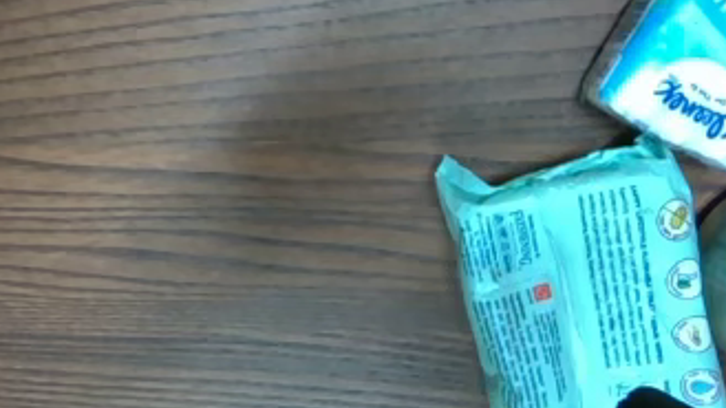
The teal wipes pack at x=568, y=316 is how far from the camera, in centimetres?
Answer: 23.8 centimetres
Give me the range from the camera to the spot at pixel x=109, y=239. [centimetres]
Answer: 25.8 centimetres
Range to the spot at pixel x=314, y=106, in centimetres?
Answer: 25.0 centimetres
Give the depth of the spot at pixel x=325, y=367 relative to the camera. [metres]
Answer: 0.268 metres
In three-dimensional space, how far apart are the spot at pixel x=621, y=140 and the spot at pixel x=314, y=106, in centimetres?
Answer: 10.4 centimetres
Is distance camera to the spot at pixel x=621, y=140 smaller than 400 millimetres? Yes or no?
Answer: yes
